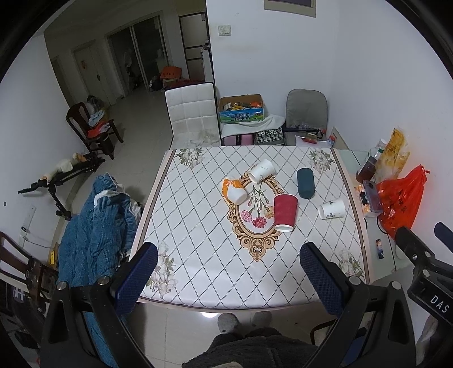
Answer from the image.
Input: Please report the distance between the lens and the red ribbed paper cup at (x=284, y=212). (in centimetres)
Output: 72.3 cm.
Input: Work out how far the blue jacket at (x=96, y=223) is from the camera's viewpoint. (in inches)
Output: 45.9 in.
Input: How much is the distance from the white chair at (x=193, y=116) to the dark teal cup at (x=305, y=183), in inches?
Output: 44.4 in.
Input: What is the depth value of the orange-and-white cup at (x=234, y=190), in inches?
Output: 31.0 in.
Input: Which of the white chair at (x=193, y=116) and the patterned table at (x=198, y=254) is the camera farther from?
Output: The white chair.
